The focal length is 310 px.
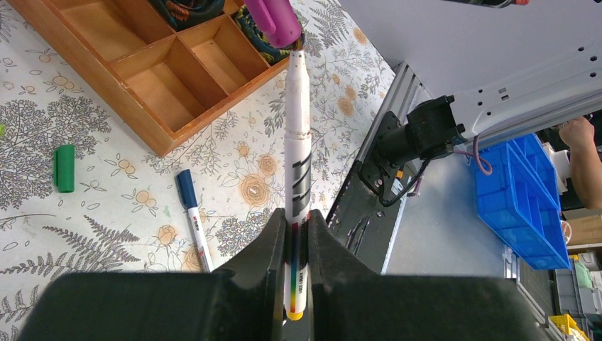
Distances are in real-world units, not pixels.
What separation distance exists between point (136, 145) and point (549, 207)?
42.92 inches

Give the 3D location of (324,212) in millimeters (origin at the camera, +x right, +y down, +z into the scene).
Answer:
(31, 56, 440)

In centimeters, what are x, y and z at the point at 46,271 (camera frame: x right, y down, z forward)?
(-20.3, 7.8, 23.9)

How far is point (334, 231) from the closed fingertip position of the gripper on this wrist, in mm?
301

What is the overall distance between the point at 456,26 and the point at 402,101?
19.9cm

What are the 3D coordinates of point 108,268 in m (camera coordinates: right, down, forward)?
(-0.170, 0.083, 0.264)

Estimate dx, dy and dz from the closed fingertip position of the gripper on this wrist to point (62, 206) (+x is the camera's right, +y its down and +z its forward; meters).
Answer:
(-0.202, 0.009, 0.108)

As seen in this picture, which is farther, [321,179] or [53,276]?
[321,179]

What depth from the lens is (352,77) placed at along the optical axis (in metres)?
0.60

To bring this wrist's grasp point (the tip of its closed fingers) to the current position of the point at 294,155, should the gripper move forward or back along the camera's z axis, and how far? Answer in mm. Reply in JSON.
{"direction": "back", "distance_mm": 40}

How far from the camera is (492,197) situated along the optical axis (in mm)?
726

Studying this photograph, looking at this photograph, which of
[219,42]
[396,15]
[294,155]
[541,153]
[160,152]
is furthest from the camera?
[541,153]

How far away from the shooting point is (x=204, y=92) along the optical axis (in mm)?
355

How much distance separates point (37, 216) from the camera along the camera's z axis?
0.25m

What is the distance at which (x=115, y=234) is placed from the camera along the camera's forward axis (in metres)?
0.28

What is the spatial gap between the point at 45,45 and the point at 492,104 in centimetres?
52.7

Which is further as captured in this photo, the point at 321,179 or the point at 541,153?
the point at 541,153

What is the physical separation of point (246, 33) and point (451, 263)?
0.56 m

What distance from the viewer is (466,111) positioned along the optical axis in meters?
0.44

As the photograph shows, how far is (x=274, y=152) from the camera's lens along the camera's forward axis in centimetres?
41.9

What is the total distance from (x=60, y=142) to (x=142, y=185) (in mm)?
77

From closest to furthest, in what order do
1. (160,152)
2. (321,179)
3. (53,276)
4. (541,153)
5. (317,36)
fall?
(53,276) → (160,152) → (321,179) → (317,36) → (541,153)

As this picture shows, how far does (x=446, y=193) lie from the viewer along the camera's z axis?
681mm

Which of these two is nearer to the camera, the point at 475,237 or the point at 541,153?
the point at 475,237

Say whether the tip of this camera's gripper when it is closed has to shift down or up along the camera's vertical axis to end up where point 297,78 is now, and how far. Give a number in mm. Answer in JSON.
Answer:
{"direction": "up", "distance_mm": 50}

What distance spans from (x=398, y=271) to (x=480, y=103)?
28.5cm

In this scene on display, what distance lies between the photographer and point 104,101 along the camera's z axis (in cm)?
30.5
